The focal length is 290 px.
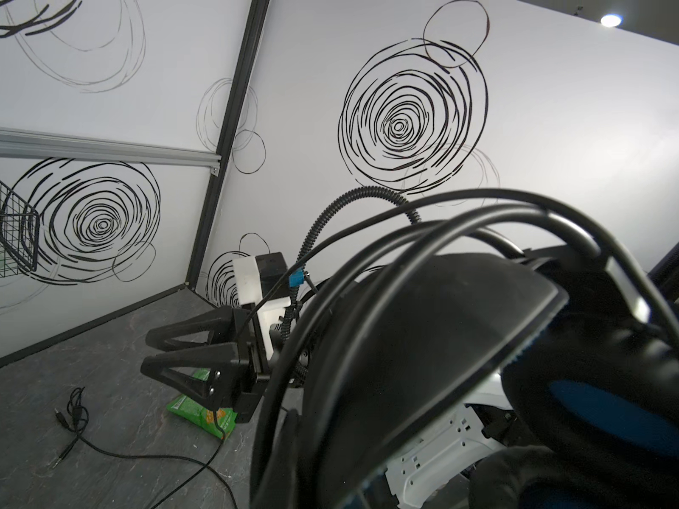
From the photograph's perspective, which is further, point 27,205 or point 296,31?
point 296,31

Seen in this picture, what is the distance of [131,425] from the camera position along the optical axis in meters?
0.510

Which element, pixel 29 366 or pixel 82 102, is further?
pixel 29 366

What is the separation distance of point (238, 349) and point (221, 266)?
75.6 cm

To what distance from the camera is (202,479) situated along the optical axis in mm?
498

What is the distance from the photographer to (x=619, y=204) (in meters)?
0.600

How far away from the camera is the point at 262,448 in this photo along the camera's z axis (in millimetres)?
92

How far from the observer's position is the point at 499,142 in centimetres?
63.5

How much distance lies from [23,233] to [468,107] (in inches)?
35.57

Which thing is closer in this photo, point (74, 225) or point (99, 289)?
point (74, 225)

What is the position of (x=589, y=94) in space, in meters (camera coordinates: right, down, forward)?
(0.456, -0.276, 0.582)

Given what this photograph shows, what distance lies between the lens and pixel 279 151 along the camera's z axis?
78.7cm

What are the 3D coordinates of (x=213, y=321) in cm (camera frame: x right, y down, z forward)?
(-12.7, 6.3, 27.1)

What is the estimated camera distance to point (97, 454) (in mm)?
451

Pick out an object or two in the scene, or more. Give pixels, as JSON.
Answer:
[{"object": "green snack packet", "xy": [202, 413]}, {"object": "headband", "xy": [434, 330]}]

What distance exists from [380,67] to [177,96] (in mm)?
473

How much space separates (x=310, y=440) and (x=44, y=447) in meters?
0.659

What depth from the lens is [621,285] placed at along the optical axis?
11.9cm
